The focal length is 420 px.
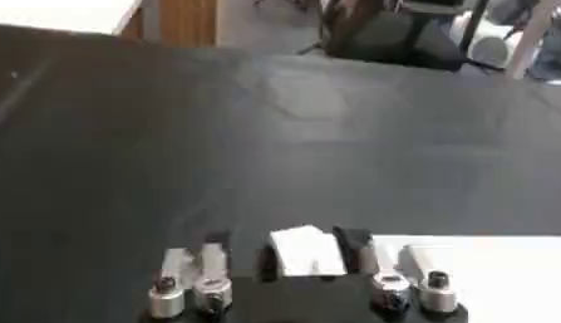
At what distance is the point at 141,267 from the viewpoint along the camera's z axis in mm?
241

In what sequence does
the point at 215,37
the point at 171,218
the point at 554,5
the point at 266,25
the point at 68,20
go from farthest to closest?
the point at 266,25, the point at 554,5, the point at 215,37, the point at 68,20, the point at 171,218

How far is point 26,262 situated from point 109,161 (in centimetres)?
9.5

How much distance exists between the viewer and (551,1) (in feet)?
5.262

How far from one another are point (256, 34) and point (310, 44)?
1.258 feet

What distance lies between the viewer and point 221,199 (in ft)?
0.961

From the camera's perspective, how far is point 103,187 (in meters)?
0.284

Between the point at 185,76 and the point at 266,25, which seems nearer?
the point at 185,76

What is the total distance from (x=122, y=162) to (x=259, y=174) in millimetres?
103

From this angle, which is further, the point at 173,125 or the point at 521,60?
the point at 521,60

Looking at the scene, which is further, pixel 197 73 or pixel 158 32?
pixel 158 32

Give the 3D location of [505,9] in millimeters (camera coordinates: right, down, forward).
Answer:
(1659, -1123, 3025)

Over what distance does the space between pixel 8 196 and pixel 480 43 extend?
310.3 centimetres

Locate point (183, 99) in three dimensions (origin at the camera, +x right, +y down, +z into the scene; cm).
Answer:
(-9.1, -5.8, 38.4)

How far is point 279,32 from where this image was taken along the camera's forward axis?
9.674 ft

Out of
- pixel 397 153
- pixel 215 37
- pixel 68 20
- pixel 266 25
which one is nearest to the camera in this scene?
pixel 397 153

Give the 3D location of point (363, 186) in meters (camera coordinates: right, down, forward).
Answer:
(0.064, 0.019, 0.324)

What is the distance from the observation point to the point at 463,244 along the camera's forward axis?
0.288 meters

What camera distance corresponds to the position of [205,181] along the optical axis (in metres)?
0.304

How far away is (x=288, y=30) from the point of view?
299.5 centimetres

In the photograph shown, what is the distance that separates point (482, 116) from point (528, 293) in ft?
0.748

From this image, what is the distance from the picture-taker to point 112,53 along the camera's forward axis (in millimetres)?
436

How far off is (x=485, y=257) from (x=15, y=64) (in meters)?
0.441
